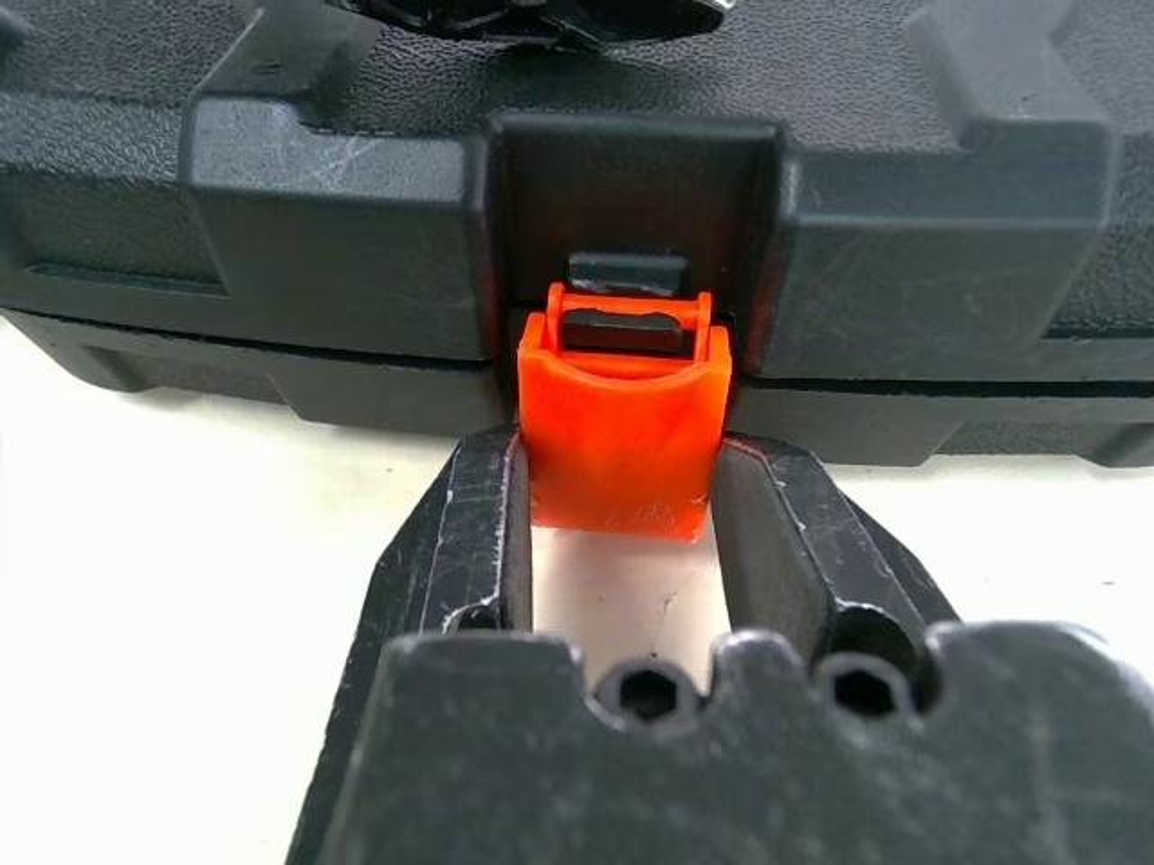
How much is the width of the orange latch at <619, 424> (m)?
approximately 0.026 m
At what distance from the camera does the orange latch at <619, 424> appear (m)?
approximately 0.091 m
